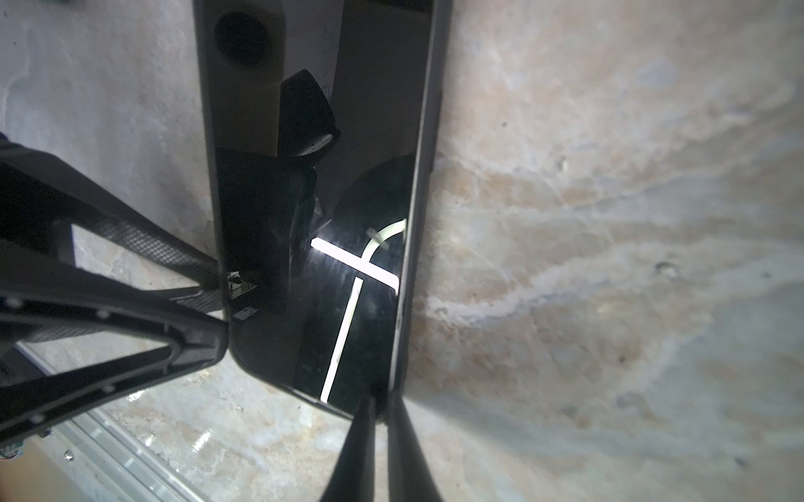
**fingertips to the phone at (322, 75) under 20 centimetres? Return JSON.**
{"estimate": true}

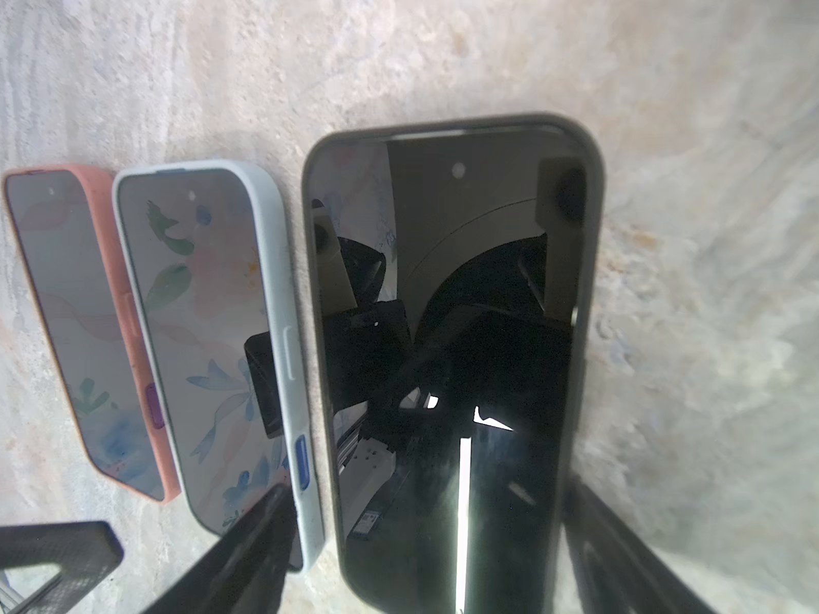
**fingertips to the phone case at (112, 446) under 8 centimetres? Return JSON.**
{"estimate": false}

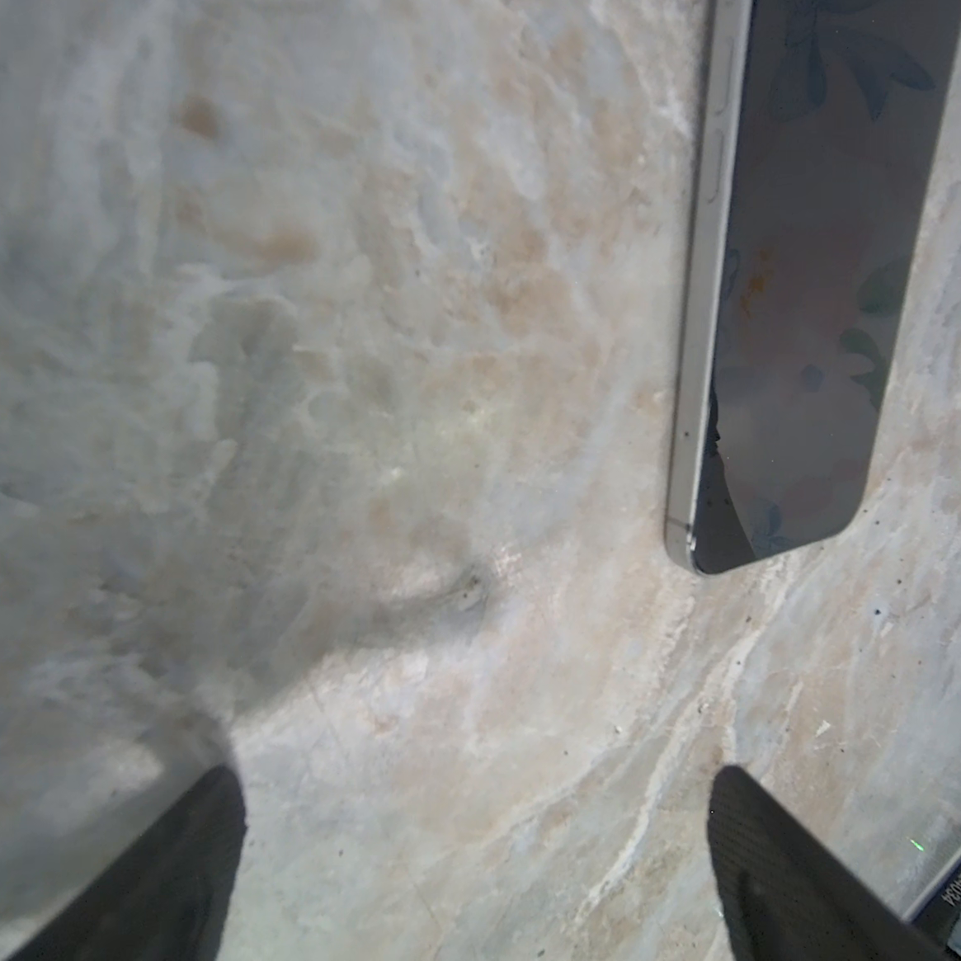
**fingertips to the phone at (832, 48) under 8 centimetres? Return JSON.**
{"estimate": false}

